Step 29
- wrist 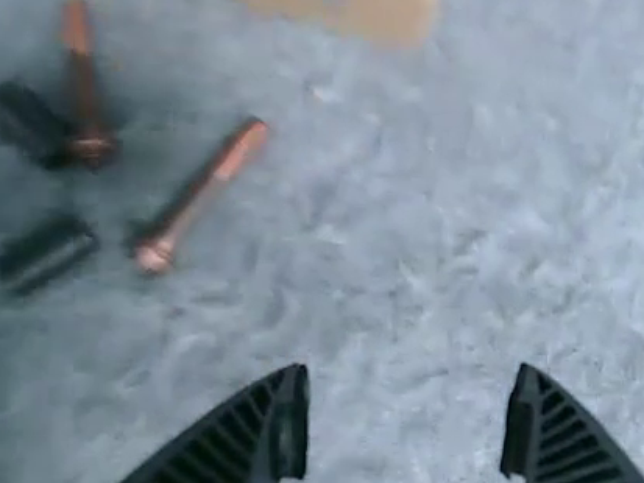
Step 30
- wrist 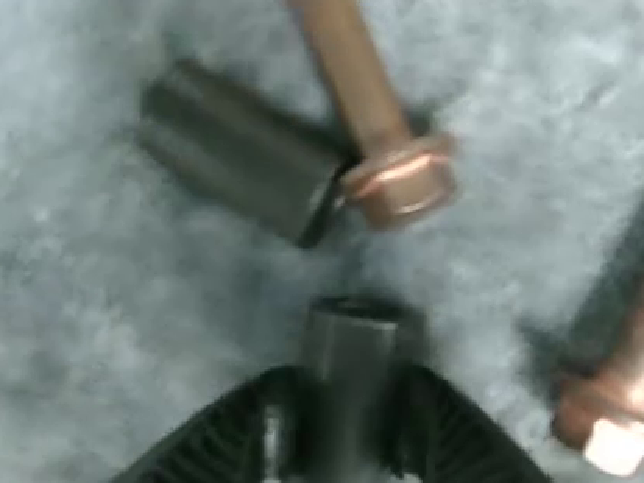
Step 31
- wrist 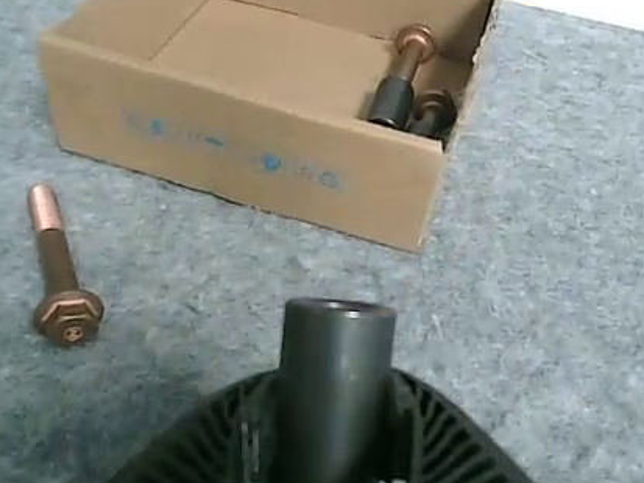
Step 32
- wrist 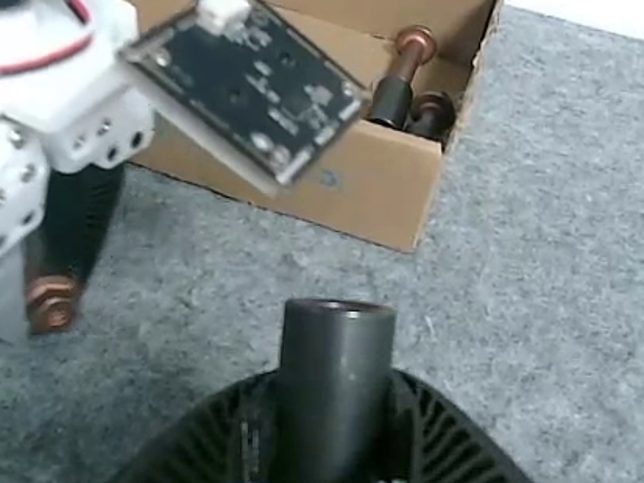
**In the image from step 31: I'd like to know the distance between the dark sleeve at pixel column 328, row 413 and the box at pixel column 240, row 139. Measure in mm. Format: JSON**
{"result_mm": 160}

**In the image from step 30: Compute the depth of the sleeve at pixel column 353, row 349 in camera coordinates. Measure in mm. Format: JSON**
{"result_mm": 103}

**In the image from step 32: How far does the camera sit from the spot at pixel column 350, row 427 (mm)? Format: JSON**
{"result_mm": 112}

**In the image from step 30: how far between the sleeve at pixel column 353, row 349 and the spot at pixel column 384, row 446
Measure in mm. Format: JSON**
{"result_mm": 18}

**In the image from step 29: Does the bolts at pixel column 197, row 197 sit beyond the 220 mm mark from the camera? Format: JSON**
{"result": true}

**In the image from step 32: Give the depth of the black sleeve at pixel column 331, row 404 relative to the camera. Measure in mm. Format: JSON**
{"result_mm": 112}

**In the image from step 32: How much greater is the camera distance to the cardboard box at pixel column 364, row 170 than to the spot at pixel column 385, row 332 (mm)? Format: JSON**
{"result_mm": 132}

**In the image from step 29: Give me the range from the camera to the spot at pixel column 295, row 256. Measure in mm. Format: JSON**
{"result_mm": 283}

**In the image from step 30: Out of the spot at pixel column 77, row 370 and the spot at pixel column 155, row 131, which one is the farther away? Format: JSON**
{"result": "spot at pixel column 77, row 370"}

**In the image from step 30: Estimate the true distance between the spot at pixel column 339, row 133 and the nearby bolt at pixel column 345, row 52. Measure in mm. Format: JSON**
{"result_mm": 14}

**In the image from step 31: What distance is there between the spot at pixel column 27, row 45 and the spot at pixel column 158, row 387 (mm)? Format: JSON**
{"result_mm": 208}

